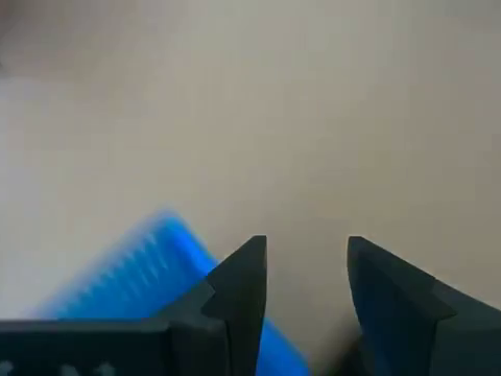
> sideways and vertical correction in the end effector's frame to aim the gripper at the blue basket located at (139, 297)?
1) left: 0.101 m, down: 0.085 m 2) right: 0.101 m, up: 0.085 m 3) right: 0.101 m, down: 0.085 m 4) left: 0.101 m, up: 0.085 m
1
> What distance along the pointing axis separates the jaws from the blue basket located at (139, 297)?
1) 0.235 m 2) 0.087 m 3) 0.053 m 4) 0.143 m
2
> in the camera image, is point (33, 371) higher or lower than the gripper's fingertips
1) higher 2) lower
2
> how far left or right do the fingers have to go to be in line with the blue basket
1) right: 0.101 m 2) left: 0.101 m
2
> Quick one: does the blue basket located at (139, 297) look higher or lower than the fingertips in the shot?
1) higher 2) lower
2
